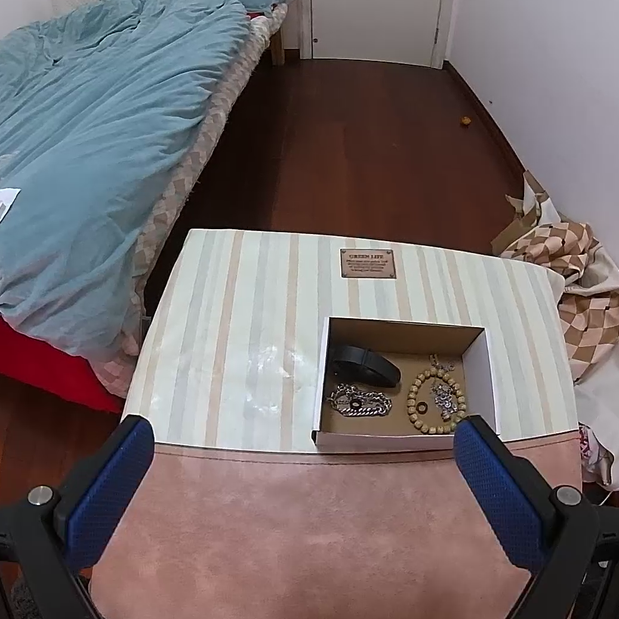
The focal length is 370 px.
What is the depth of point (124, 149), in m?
0.47
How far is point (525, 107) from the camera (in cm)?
111.2
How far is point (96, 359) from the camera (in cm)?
45.1
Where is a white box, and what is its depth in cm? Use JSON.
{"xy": [403, 343], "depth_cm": 40.3}
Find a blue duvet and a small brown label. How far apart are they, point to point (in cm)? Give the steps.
Blue duvet: at (82, 111), depth ≈ 55.6 cm
Small brown label: at (357, 262), depth ≈ 49.8 cm
Gap across the image ≈ 61.2 cm
Depth gap = 55.6 - 49.8 = 5.8 cm
Straight-line distance = sqrt(gap across the image^2 + depth gap^2) = sqrt(61.2^2 + 5.8^2) = 61.5 cm
